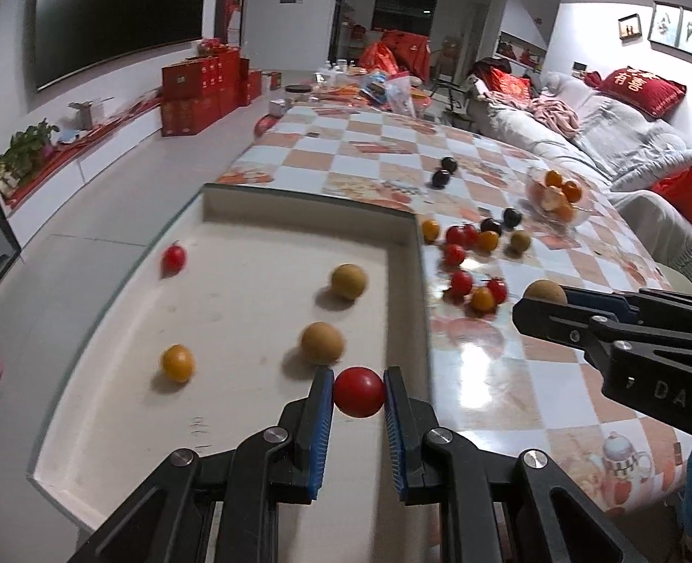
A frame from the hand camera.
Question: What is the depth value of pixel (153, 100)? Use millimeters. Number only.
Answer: 1646

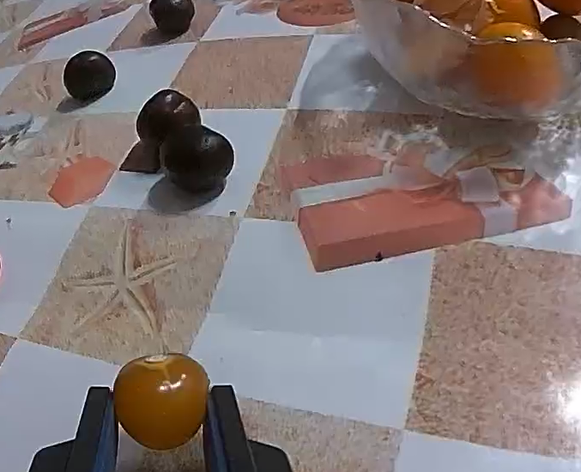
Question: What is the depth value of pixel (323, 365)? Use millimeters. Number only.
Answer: 142

